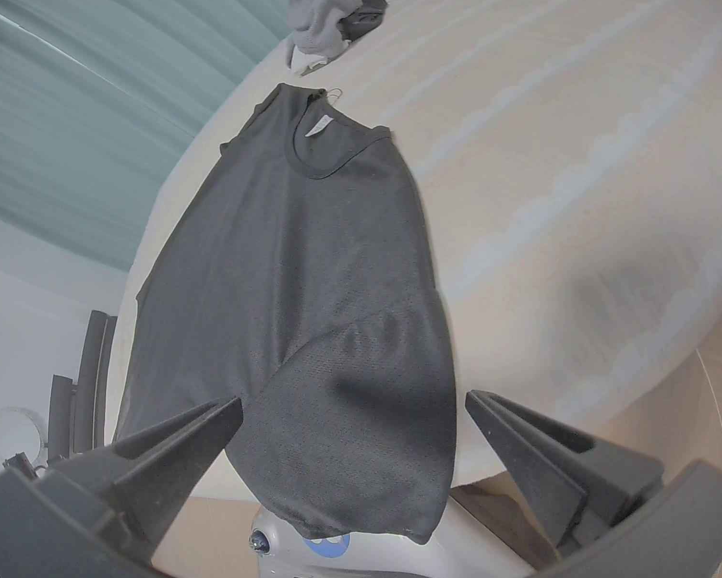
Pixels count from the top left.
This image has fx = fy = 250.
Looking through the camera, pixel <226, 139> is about 0.477m away.
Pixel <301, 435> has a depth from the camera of 0.128m.
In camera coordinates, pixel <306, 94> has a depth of 0.271m.
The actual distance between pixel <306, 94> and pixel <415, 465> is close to 0.393m.
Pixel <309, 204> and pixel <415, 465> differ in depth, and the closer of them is pixel <415, 465>.
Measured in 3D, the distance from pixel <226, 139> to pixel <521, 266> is 0.640m.
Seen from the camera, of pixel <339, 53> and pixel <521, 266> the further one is pixel <339, 53>.
